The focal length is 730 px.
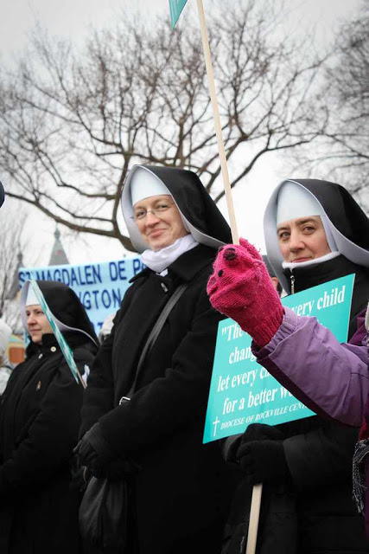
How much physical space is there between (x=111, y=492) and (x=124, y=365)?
0.57 meters

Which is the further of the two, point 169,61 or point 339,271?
point 169,61

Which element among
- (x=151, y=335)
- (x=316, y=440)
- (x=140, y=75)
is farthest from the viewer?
(x=140, y=75)

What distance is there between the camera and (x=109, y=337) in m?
3.79

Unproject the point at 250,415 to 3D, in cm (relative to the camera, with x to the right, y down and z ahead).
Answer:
(25, 51, 274)

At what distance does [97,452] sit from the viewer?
3.12 metres

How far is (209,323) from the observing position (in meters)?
3.27

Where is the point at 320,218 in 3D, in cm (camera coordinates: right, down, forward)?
(58, -25, 316)

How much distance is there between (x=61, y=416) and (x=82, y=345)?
0.69 m

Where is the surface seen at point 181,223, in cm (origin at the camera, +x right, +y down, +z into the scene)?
(-2, -27, 368)

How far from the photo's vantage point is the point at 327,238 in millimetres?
3074

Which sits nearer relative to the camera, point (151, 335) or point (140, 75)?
point (151, 335)

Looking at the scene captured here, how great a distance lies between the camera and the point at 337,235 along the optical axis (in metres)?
2.99

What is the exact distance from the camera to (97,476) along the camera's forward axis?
3.18m

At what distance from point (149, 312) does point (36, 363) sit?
4.94ft

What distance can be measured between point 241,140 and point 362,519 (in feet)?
31.7

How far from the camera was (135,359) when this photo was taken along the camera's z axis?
3371mm

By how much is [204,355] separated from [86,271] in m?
4.29

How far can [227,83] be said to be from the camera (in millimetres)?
11266

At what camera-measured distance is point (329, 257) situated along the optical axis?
3.00 metres

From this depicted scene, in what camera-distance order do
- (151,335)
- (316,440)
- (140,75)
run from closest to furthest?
(316,440) < (151,335) < (140,75)

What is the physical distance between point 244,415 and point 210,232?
1.16m

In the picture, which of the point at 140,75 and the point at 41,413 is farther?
the point at 140,75
